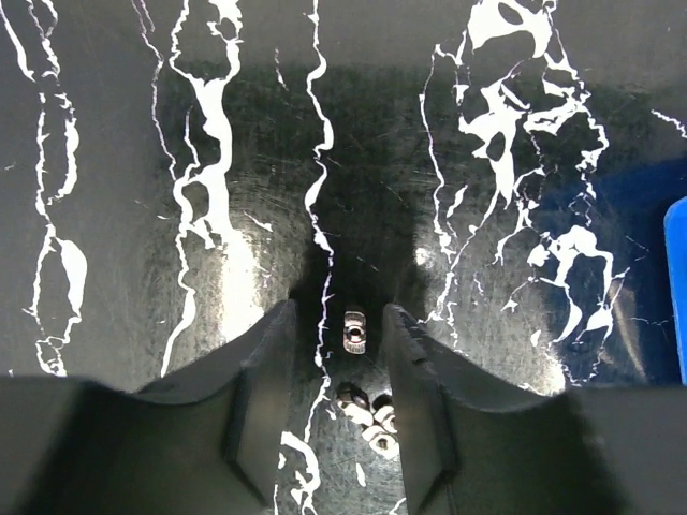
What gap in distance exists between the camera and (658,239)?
0.482ft

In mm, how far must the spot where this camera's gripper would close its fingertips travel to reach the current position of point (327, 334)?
10

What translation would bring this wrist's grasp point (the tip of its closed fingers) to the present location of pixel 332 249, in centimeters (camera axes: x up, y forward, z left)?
(2.4, 0.0, 0.3)

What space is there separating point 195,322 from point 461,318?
9.8 centimetres

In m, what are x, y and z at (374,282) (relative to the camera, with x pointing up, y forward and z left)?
(-0.008, 0.151, -0.010)

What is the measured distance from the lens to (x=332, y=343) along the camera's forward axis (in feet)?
0.508

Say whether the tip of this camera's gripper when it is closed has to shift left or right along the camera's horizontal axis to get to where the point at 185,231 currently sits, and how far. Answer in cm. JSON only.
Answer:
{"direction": "left", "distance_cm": 5.5}

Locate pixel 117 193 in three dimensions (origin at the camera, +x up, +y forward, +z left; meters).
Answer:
(0.024, 0.148, 0.081)

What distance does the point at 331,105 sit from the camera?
142 millimetres

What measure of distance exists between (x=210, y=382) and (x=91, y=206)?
0.349ft

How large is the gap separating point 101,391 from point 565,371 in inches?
6.30

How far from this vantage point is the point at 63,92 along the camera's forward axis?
0.143 m

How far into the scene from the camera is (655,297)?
0.492 feet

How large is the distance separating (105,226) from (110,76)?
0.170ft

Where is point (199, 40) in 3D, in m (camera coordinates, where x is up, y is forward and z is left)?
(0.075, 0.140, 0.049)

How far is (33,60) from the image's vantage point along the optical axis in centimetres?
14.2

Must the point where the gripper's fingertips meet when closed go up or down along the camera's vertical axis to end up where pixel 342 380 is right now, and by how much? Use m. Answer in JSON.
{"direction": "down", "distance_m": 0.025}

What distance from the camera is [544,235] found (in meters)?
0.147

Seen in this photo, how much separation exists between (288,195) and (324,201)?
13 mm

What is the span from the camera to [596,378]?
155 mm

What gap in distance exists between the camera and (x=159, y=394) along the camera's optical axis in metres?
0.067

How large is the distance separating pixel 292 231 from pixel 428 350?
0.232 ft
